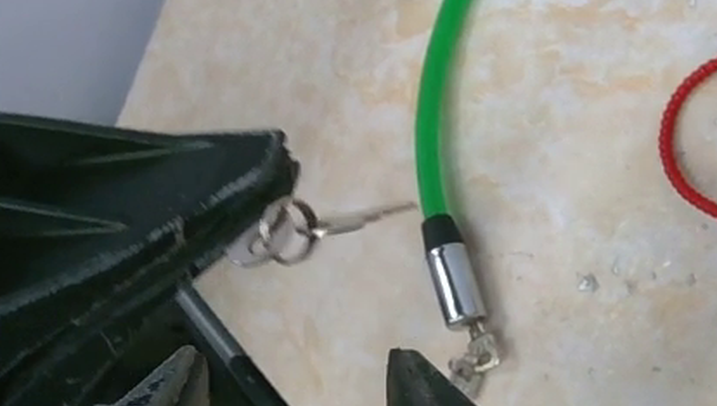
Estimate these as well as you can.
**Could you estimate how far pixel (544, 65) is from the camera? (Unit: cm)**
It's 38.2 cm away.

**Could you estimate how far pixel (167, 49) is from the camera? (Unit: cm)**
It's 68.0 cm away.

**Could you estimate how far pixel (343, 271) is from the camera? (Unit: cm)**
It's 45.3 cm away.

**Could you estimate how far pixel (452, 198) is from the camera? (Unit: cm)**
It's 40.5 cm away.

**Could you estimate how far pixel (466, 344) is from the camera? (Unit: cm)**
It's 37.7 cm away.

